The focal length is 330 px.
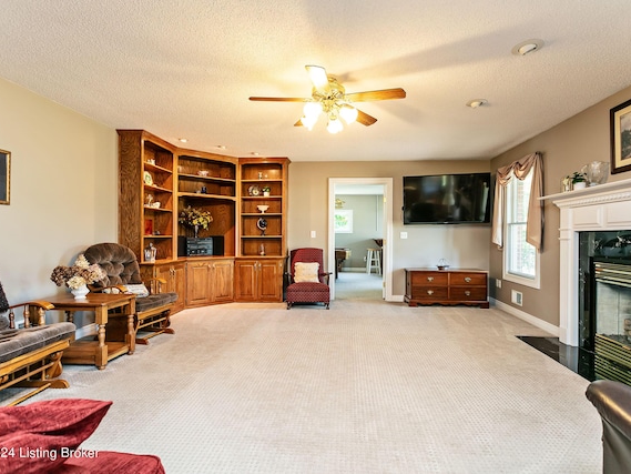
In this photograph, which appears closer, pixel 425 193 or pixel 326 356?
pixel 326 356

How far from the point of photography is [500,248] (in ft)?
17.4

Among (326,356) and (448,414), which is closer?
(448,414)

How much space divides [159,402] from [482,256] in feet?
17.7

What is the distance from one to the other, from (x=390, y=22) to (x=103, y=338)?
3372 mm

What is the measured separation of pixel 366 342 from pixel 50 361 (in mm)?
2847

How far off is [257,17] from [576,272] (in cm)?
381

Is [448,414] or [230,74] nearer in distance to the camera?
[448,414]

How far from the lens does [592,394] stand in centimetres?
126

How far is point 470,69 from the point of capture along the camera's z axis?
263 cm

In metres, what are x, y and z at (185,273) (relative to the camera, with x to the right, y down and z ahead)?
(-2.04, 0.58, 5.37)

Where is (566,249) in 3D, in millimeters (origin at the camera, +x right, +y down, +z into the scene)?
(2734, 133, 3528)

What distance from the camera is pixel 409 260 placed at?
19.8ft

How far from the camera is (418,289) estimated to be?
216 inches

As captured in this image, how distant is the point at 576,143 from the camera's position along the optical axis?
3.58 metres

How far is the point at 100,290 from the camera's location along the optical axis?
367cm

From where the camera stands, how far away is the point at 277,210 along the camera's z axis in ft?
20.4

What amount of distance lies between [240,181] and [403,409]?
15.6ft

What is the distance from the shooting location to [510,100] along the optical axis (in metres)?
3.22

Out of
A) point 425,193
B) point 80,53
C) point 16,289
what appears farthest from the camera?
point 425,193

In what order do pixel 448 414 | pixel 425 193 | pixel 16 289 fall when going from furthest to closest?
pixel 425 193 → pixel 16 289 → pixel 448 414

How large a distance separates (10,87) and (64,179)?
955 mm

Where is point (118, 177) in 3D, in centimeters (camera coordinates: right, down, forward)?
(-257, -78, 449)
